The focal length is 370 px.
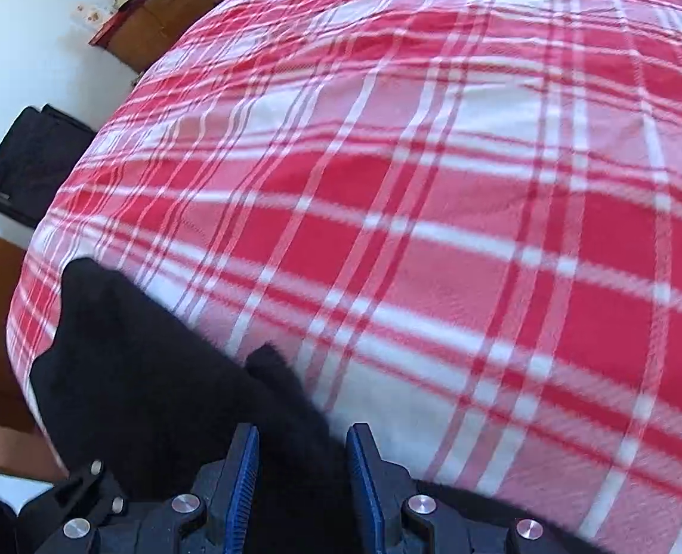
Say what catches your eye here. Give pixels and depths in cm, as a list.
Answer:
- bed (475, 195): 14.4 cm
- pants (153, 368): 17.0 cm

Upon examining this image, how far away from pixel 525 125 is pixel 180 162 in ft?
0.836

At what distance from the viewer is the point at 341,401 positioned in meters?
0.129

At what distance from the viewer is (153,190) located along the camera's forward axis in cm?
27.7

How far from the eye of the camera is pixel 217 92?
31.5cm

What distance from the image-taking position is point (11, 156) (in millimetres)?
1215

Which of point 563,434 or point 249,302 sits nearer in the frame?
point 563,434

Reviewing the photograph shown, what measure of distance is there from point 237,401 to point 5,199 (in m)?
1.985

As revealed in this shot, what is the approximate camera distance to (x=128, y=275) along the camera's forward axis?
0.239 meters

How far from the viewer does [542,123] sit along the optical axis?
0.144m

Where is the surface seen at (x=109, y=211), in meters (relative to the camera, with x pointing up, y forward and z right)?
(0.073, 0.304, -0.222)

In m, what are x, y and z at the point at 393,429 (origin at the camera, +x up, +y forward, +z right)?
(-0.051, 0.115, 0.019)

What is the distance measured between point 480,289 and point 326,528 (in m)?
0.102

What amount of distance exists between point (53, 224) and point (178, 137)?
0.249 m

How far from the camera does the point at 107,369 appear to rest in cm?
19.0

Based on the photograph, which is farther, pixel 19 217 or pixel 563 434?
pixel 19 217

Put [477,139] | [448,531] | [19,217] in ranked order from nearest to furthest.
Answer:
1. [448,531]
2. [477,139]
3. [19,217]

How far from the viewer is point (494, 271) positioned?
0.127 m
